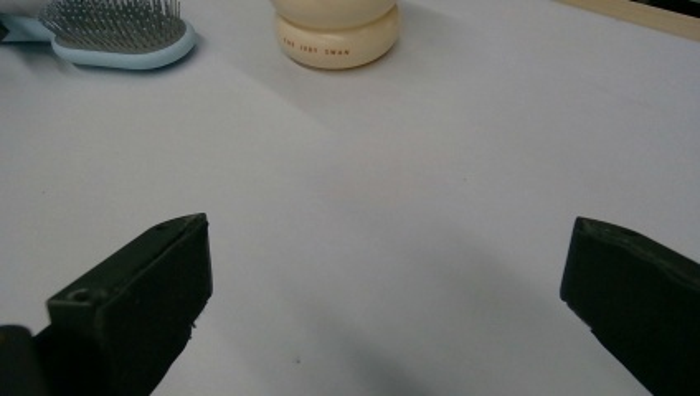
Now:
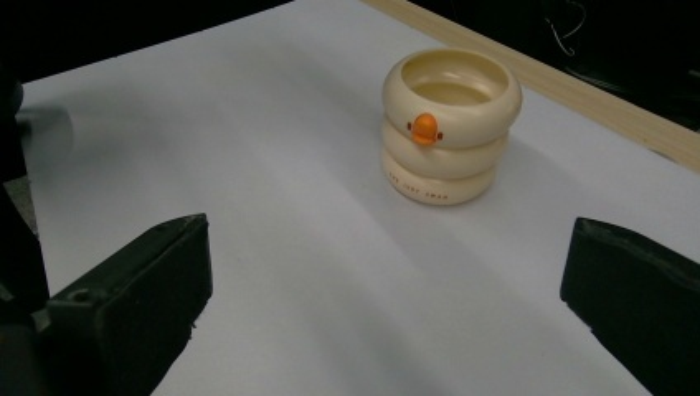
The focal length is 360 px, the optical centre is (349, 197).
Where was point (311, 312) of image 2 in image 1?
[208, 187]
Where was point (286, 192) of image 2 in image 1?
[173, 84]
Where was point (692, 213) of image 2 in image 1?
[596, 44]
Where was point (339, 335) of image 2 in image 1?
[242, 203]
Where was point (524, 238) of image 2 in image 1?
[438, 86]
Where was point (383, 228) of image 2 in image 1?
[287, 99]
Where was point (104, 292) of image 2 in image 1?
on the gripper
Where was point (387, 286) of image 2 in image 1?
[294, 149]
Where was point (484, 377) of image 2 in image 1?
[407, 210]
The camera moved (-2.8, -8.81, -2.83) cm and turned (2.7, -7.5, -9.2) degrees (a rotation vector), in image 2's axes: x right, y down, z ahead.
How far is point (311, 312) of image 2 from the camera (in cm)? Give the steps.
Same point in image 1: (208, 187)
Lens distortion: small
Without the rotation = (208, 187) rotated by (-2.7, 7.5, 9.2) degrees = (262, 186)
Shift in y = 186 - 312 = -126 px
Pixels from centre = 186 - 197 = -11 px
Depth = (focal length * move down - pixels from centre * move ahead) / shift = (360 * (-8.81) - (-11) * (-2.83)) / (-126) = (-3171.6 - 31.13) / (-126) = -3202.73 / (-126) = 25.4 cm
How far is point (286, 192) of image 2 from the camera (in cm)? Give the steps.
Same point in image 1: (173, 84)
Lens distortion: small
Without the rotation = (173, 84) rotated by (-2.7, 7.5, 9.2) degrees = (247, 86)
Shift in y = 86 - 192 = -106 px
Pixels from centre = 86 - 197 = -111 px
Depth = (focal length * move down - pixels from centre * move ahead) / shift = (360 * (-8.81) - (-111) * (-2.83)) / (-106) = (-3171.6 - 314.13) / (-106) = -3485.73 / (-106) = 32.9 cm
